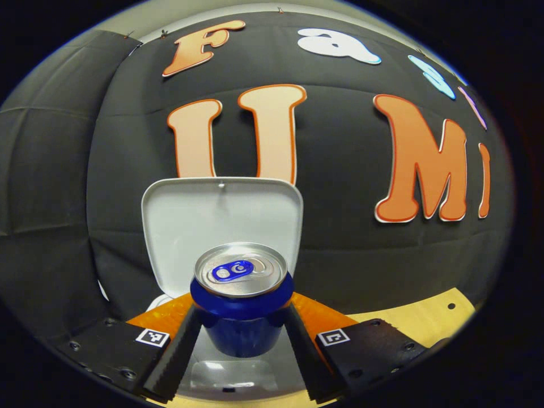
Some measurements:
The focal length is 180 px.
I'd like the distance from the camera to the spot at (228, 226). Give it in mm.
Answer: 223 millimetres
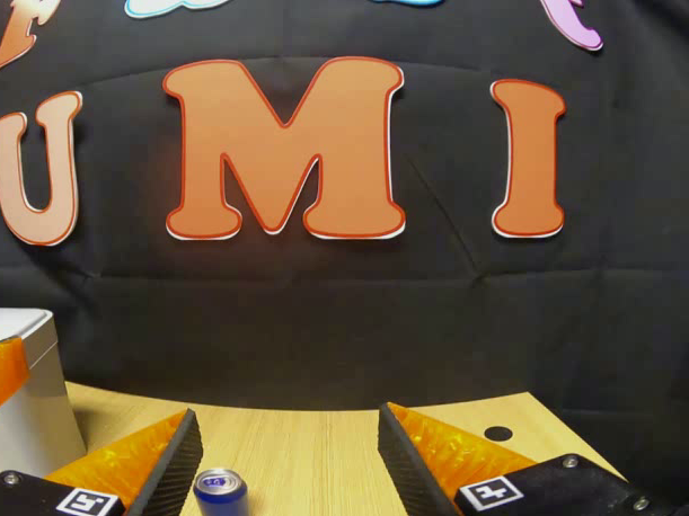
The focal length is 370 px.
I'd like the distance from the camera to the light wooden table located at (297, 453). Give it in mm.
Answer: 517 millimetres
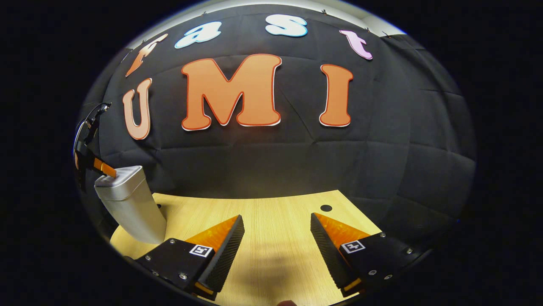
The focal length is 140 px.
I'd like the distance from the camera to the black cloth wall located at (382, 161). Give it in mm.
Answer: 563 millimetres
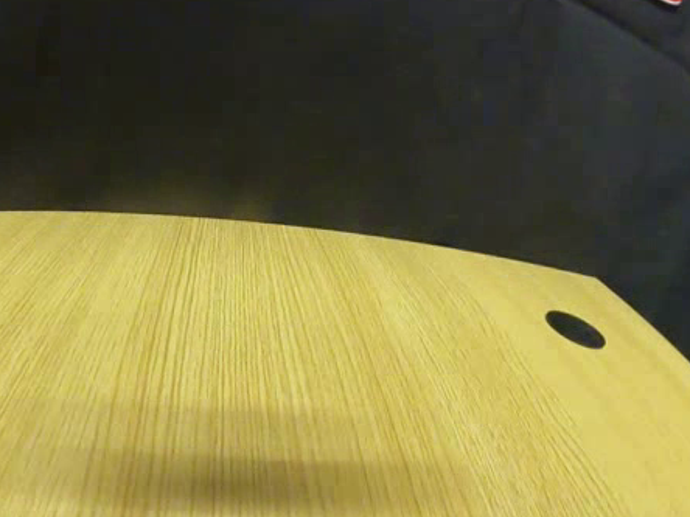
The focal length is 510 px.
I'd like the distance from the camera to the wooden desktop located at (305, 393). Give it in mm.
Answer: 228 millimetres
